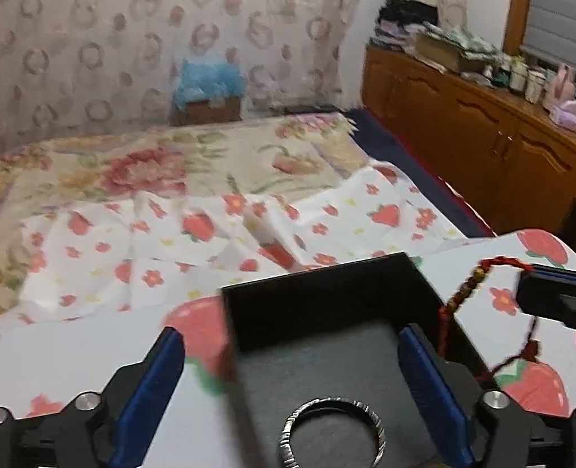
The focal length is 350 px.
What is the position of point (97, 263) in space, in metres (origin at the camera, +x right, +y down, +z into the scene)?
(-0.390, 0.058, 0.635)

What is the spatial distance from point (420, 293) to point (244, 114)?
6.391ft

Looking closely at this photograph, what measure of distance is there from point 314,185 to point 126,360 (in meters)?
0.792

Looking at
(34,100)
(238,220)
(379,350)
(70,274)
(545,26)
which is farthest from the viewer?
(34,100)

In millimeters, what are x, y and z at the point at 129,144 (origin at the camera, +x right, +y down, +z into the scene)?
(-553, -311, 1096)

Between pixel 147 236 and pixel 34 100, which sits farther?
pixel 34 100

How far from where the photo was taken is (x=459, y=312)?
26.4 cm

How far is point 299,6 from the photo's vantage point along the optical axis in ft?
5.440

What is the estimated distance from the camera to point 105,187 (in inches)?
35.61

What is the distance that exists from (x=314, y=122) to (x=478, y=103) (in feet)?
2.475

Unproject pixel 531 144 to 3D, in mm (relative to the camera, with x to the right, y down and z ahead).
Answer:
(954, -358, 1093)

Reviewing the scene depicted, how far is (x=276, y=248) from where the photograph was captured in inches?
25.93

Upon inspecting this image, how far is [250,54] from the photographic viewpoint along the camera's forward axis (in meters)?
1.778

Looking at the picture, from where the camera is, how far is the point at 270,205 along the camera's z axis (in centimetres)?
69.5

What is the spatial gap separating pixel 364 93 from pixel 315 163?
53.11 inches

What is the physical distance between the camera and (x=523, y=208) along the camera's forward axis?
119.2cm

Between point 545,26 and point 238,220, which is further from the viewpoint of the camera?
point 545,26

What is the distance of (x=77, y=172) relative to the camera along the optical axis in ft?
3.112

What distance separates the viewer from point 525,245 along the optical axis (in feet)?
1.115

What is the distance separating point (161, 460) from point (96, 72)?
192.6cm

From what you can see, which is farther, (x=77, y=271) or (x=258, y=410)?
(x=77, y=271)

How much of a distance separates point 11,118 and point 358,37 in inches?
84.17

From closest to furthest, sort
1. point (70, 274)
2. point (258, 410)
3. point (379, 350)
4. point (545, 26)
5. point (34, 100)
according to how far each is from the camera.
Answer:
point (258, 410)
point (379, 350)
point (70, 274)
point (545, 26)
point (34, 100)
